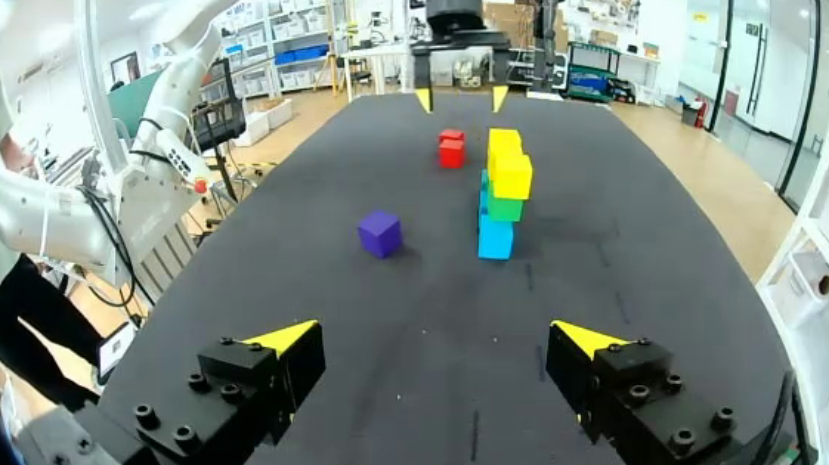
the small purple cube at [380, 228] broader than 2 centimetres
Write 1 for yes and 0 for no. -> 1
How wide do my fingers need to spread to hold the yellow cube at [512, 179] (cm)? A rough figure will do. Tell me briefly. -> Around 3 centimetres across.
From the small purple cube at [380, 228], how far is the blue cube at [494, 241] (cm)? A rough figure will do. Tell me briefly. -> Best guess: 11 centimetres.
